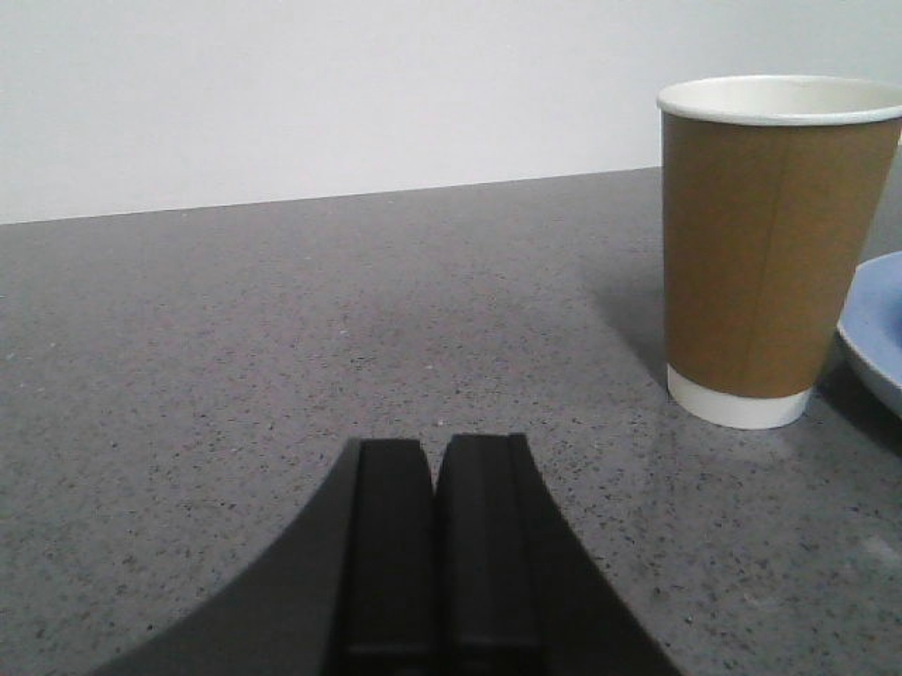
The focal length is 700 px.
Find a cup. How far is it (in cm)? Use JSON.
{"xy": [778, 161], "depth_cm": 23.9}
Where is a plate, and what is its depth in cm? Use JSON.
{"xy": [868, 327], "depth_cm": 33.4}
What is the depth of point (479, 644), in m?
0.068
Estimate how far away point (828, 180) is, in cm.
24.0
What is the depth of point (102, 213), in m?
0.640
